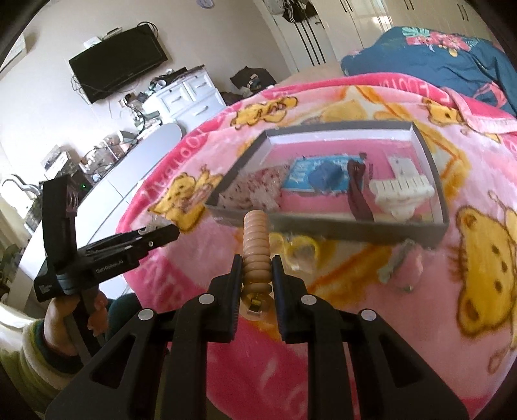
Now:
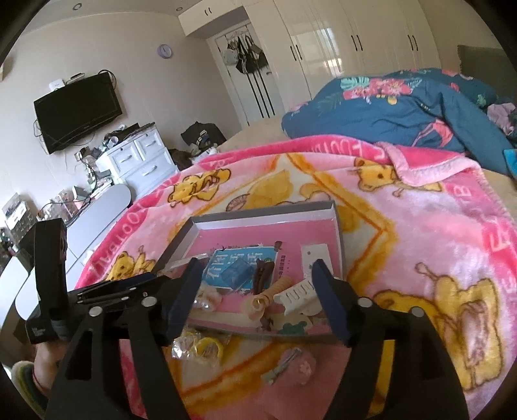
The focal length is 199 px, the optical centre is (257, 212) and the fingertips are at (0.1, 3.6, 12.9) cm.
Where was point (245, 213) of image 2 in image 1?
[325, 125]
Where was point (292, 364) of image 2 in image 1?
[409, 256]
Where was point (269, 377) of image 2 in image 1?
[386, 272]
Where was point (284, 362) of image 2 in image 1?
[399, 255]
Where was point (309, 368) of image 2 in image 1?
[421, 264]
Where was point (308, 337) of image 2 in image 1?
[418, 229]
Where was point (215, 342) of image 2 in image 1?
[311, 242]
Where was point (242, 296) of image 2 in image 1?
[333, 197]
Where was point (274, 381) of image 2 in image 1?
[391, 276]
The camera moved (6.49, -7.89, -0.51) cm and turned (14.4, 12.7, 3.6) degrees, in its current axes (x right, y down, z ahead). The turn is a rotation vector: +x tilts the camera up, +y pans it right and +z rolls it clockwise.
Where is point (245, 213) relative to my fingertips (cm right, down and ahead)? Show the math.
In image 1: (325, 125)
Lens distortion: too large to triangulate
Estimated depth ≈ 38.7 cm
Right of the camera = (x − centre x) × depth ÷ focal length = (245 − 257) × 38.7 ÷ 199 = -2.3 cm
Down from the camera = (y − centre y) × depth ÷ focal length = (213 − 212) × 38.7 ÷ 199 = 0.2 cm
Offset = (right, down, depth) − fingertips = (-2.3, 0.2, 38.7) − (0.1, 3.6, 12.9) = (-2.4, -3.4, 25.8) cm
Between the fingers? no
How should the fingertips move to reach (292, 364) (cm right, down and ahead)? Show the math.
In image 1: (409, 256)
Lens distortion: too large to triangulate
Estimated depth ≈ 14.3 cm
Right of the camera ≈ 3.4 cm
Down from the camera ≈ 14.2 cm
Offset = (right, down, depth) − fingertips = (3.4, 14.2, 14.3) − (0.1, 3.6, 12.9) = (3.3, 10.6, 1.4) cm
Between the fingers? no
